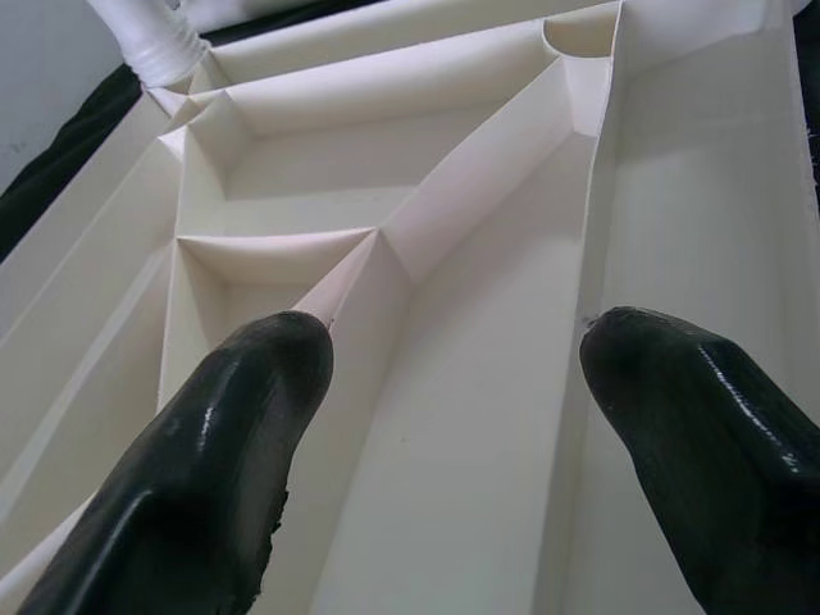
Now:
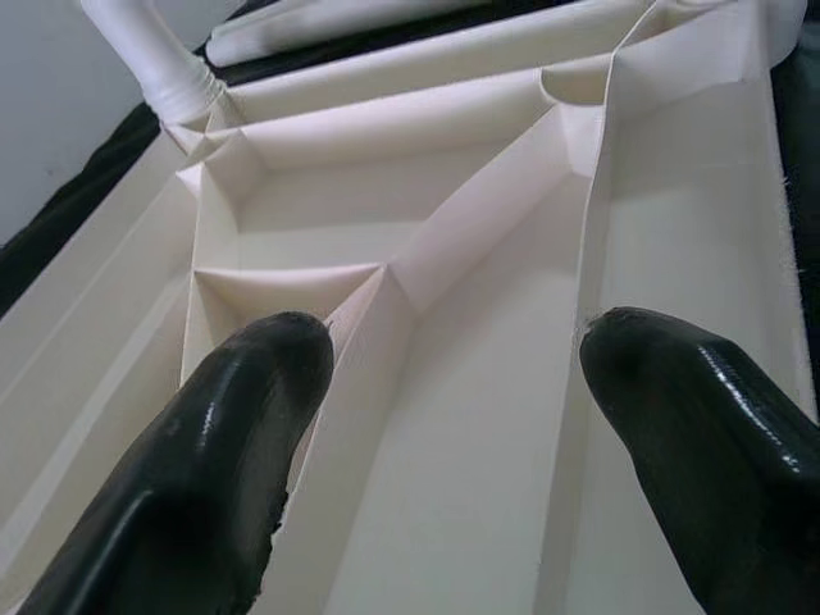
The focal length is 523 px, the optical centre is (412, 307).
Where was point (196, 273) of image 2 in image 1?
[179, 241]
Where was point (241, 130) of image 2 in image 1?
[226, 91]
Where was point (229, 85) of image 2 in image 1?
[214, 44]
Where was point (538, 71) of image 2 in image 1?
[541, 21]
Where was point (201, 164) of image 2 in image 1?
[185, 128]
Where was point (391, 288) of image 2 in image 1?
[383, 254]
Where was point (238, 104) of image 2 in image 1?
[223, 64]
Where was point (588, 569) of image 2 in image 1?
[593, 551]
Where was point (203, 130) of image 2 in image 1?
[186, 91]
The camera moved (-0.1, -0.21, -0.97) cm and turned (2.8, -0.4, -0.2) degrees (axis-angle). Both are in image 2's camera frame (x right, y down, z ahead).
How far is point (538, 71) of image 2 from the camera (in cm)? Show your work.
In image 1: (541, 21)
Lens distortion: small
With the camera's turn undone = (541, 21) rotated by (-2.8, 0.4, 0.2) degrees = (543, 53)
Parallax in y = 53 - 71 = -18 px
Pixels from centre = 53 - 307 = -254 px
Depth = (focal length * move down - pixels from centre * move ahead) / parallax = (523 * (-0.21) - (-254) * (-0.97)) / (-18) = (-109.83 - 246.38) / (-18) = -356.21 / (-18) = 19.8 cm
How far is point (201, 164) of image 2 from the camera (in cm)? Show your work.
In image 1: (185, 128)
Lens distortion: small
With the camera's turn undone = (185, 128) rotated by (-2.8, 0.4, 0.2) degrees = (193, 156)
Parallax in x = 193 - 201 = -8 px, too small to triangulate
Depth by eye: about 26.6 cm
